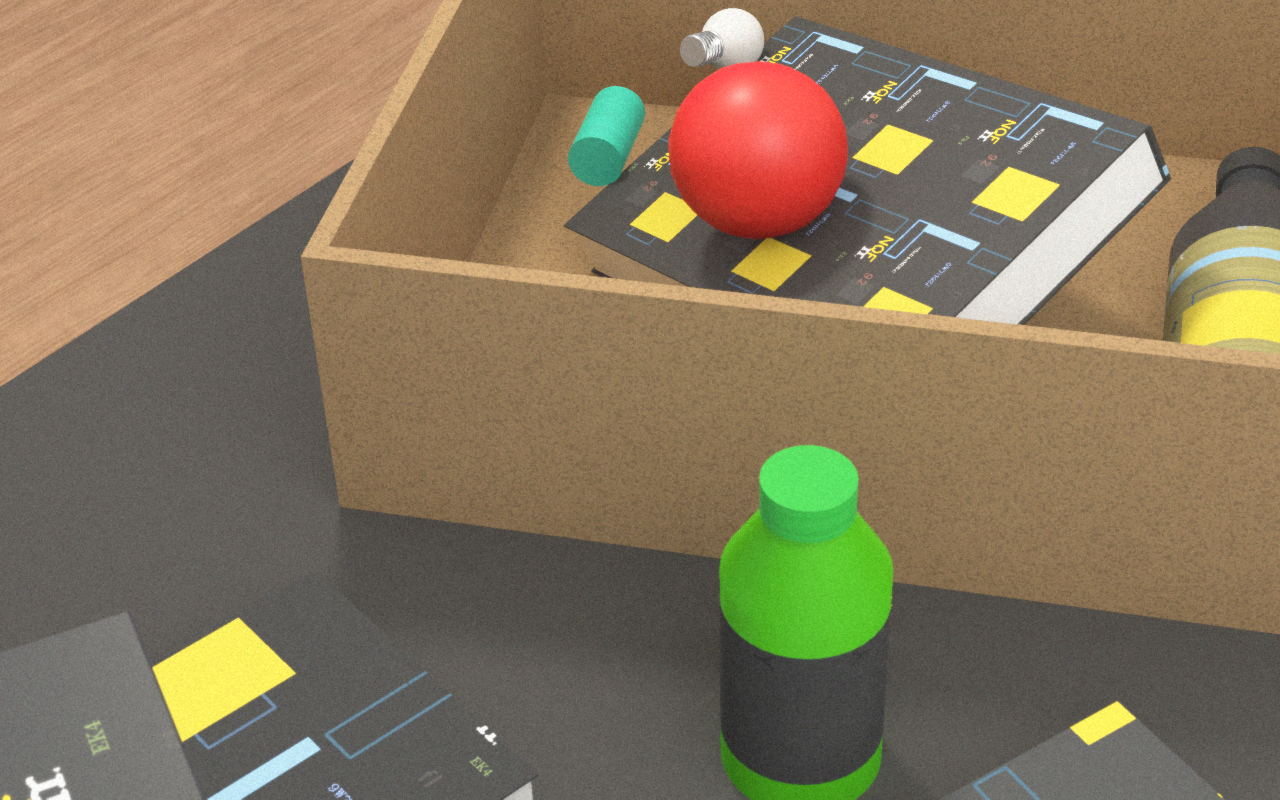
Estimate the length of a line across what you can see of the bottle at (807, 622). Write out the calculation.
Physical span ≈ 5.3 cm
Endpoints: (720, 622), (889, 622)
Span in the image = 889 - 720 = 169 px
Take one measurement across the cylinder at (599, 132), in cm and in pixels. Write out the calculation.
Physical span ≈ 2.3 cm
Endpoints: (582, 124), (631, 147)
Span in the image = √((631 - 582)² + (147 - 124)²) = 54 px
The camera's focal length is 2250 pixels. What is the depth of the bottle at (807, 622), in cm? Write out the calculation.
Distance from the camera = focal length · physical span / span in the image = 2250 · 5.3 / 169 = 70.6 cm
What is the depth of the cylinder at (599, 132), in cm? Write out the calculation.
Distance from the camera = focal length · physical span / span in the image = 2250 · 2.3 / 54 = 95.8 cm
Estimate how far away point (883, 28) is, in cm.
101.6
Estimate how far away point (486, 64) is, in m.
0.968
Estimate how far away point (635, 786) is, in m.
0.757
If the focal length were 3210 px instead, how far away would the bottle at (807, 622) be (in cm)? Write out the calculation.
Distance from the camera = focal length · physical span / span in the image = 3210 · 5.3 / 169 = 100.7 cm
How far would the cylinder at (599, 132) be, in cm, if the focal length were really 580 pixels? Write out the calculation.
Distance from the camera = focal length · physical span / span in the image = 580 · 2.3 / 54 = 24.7 cm
